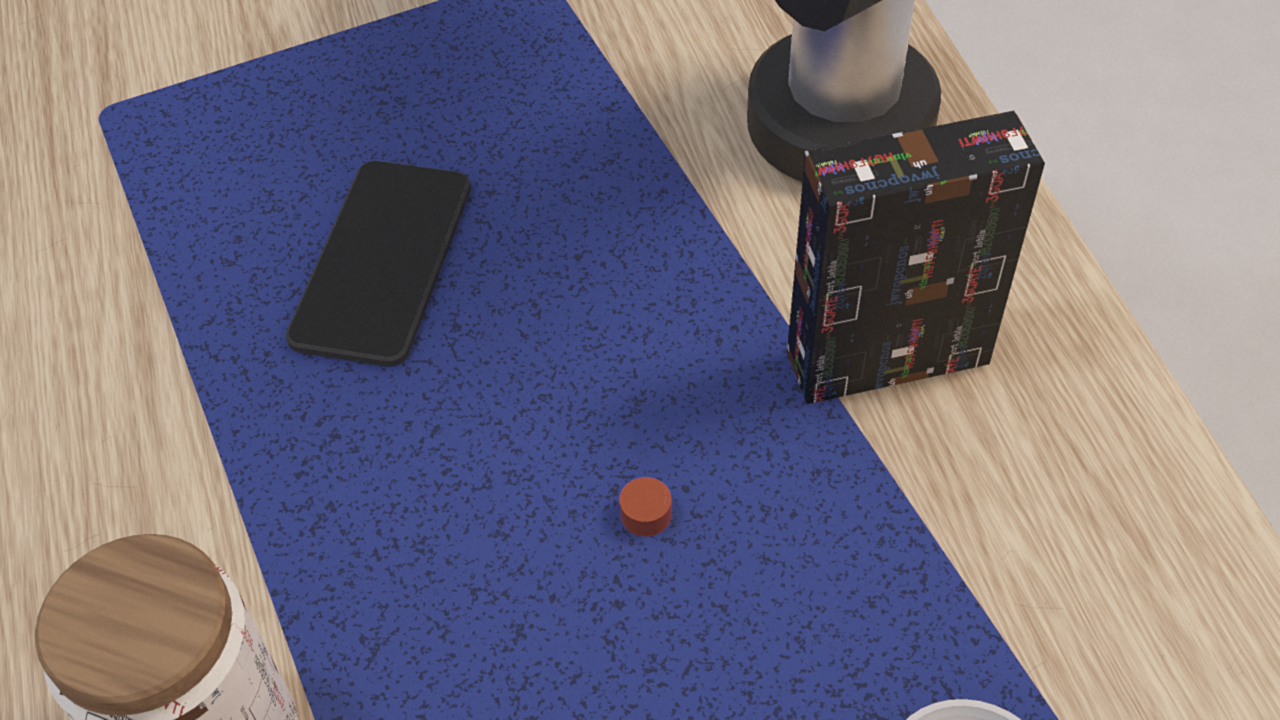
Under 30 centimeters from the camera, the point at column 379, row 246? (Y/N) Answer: N
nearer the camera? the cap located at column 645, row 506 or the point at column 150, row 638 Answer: The point at column 150, row 638 is closer to the camera.
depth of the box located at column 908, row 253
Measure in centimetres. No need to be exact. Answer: Roughly 70 centimeters.
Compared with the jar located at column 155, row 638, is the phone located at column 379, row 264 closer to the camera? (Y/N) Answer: N
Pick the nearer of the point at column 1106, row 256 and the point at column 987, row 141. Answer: The point at column 987, row 141 is closest.
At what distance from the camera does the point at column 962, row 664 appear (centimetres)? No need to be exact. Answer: Somewhere near 69 centimeters.
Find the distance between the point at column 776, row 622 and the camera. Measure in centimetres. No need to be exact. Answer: The depth is 71 centimeters.
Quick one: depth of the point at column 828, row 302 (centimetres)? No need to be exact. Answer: The camera is 72 centimeters from the point at column 828, row 302.
